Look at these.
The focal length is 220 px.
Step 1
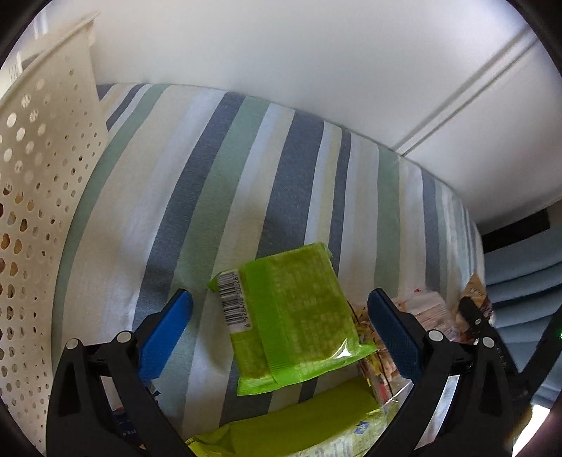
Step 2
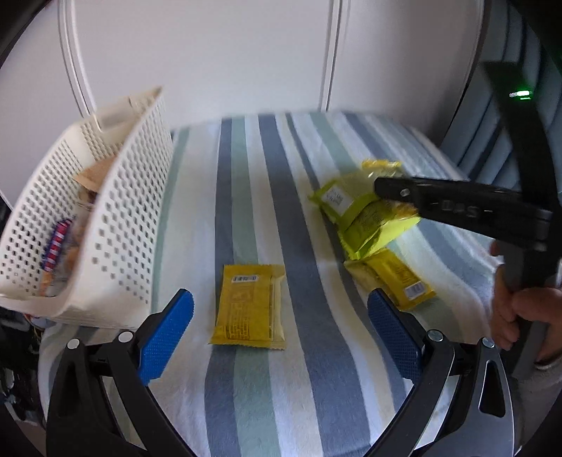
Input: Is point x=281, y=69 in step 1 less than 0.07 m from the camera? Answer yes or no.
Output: No.
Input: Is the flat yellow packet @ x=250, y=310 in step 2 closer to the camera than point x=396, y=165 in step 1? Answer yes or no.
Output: Yes.
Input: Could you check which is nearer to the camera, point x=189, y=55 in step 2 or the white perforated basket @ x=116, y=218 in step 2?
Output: The white perforated basket @ x=116, y=218 in step 2.
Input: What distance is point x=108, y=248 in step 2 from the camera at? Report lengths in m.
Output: About 0.108 m.
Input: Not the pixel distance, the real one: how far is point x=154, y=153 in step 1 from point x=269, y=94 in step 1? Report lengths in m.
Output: About 0.113 m.
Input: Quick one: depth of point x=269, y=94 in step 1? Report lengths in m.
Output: About 0.166 m.
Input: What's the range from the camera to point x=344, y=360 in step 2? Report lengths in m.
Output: About 0.114 m.
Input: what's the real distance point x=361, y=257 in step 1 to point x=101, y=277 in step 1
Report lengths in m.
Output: About 0.168 m.
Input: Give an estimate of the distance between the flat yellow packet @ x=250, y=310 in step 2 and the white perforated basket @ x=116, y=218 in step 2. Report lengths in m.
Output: About 0.119 m.
